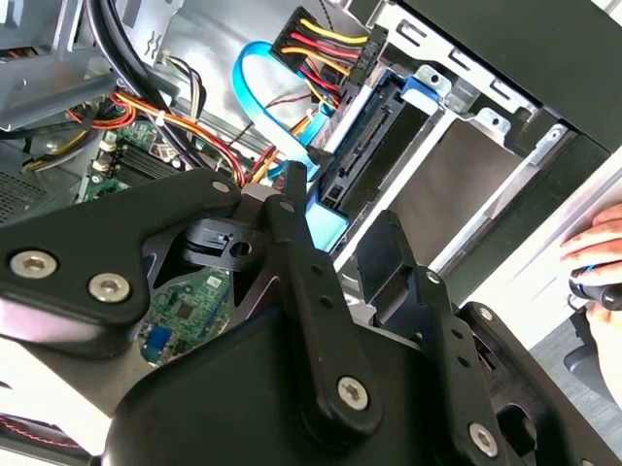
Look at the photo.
1. Estimate the distance between the camera and the spot at pixel (234, 187).
0.115m
2. Which is at less depth: the spot at pixel (537, 188) or the spot at pixel (138, 177)?
the spot at pixel (537, 188)
3. Depth estimate for the spot at pixel (529, 51), please.
0.146m
4. How far off is the spot at pixel (88, 99) from whoever took this picture?
0.256m
5. How much distance separates the camera from the spot at pixel (546, 73)?
0.149m
6. What's the camera depth reading for the spot at pixel (535, 392)?
0.097m
